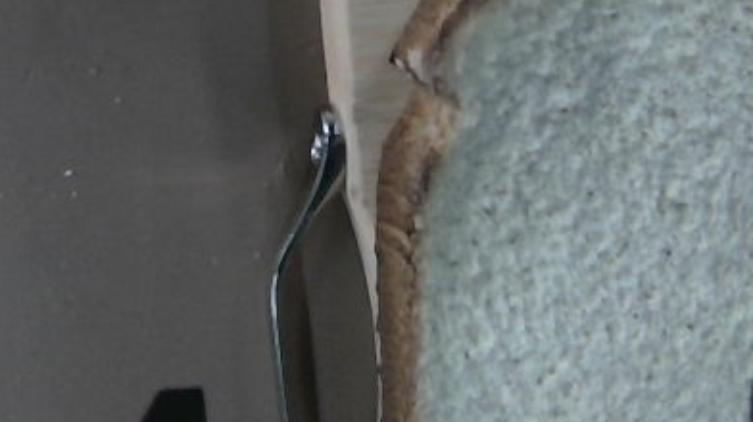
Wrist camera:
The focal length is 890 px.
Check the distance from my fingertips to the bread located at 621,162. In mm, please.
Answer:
approximately 55 millimetres
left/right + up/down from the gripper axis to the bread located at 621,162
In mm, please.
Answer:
right: 31 millimetres / up: 39 millimetres
